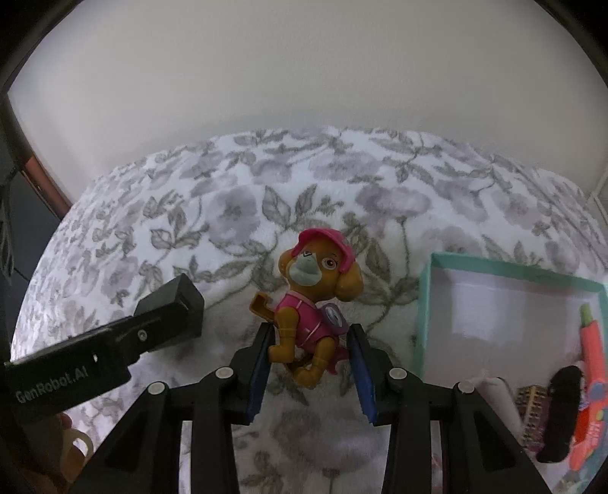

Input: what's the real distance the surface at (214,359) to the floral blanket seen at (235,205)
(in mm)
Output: 152 mm
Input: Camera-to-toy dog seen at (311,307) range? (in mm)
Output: 110 mm
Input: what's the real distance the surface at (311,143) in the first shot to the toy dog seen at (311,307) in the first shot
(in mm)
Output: 246 mm
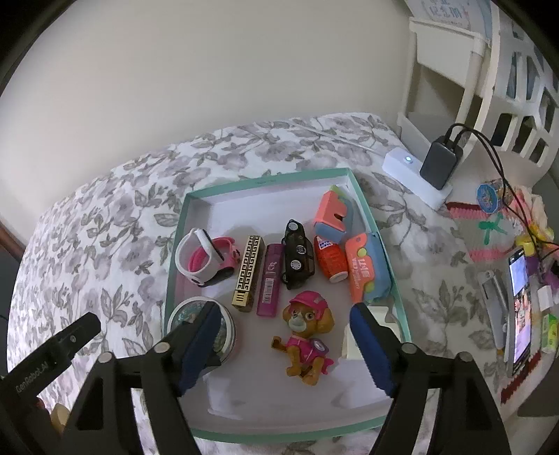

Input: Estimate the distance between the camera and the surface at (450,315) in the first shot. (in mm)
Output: 138 mm
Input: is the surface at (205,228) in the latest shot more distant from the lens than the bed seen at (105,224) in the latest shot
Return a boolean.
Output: False
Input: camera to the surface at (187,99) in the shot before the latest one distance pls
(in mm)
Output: 303 mm
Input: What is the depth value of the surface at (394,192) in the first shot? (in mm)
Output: 208 mm
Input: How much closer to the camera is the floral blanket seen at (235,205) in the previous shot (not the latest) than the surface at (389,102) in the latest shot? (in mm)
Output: 163 mm
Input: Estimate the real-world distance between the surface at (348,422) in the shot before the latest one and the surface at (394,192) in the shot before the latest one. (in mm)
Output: 199 mm
